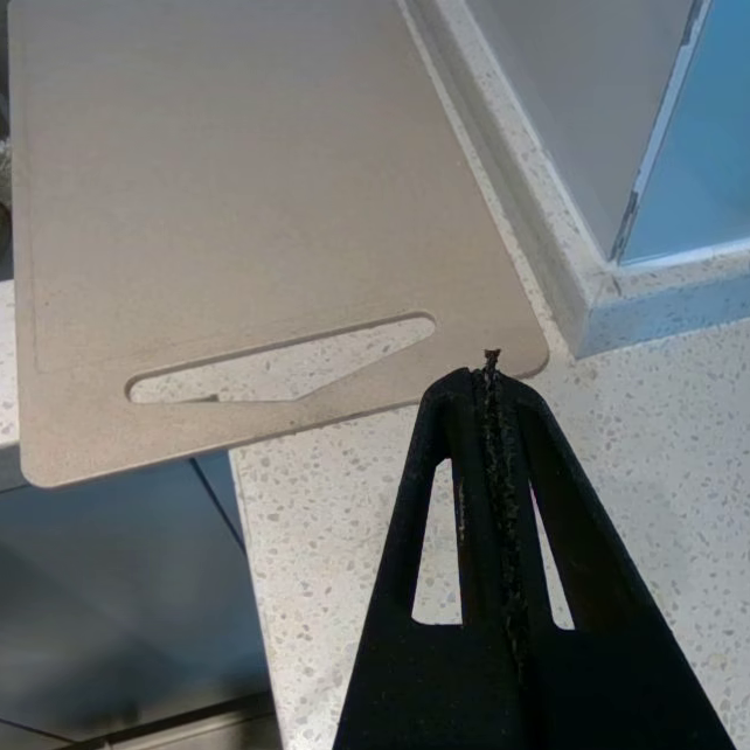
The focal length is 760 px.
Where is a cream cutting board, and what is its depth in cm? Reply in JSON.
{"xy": [252, 214], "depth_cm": 39.9}
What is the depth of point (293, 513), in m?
0.324
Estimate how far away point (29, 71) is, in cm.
45.7
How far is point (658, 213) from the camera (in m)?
0.297
